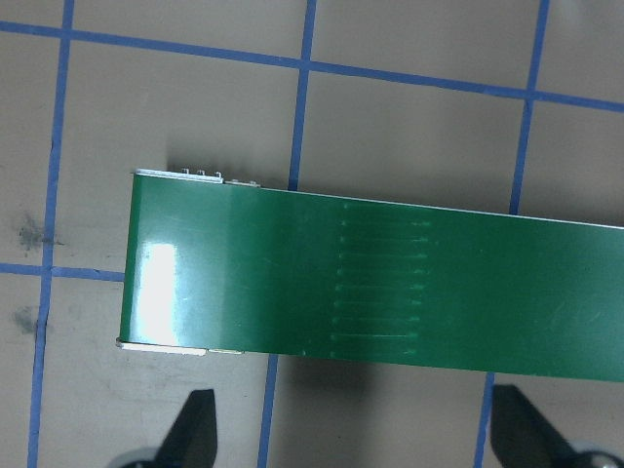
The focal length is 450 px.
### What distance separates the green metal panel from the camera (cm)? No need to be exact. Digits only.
41

